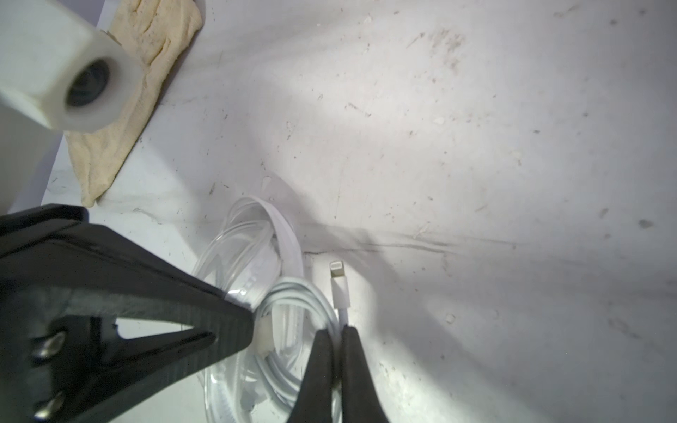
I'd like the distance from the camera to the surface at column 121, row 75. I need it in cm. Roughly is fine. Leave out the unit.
8
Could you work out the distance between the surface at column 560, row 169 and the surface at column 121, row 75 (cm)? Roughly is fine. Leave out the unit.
16
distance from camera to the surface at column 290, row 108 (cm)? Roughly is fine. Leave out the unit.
15
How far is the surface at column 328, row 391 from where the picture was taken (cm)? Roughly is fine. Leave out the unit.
6
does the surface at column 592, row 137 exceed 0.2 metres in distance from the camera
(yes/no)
no
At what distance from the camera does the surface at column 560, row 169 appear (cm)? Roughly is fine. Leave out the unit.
9
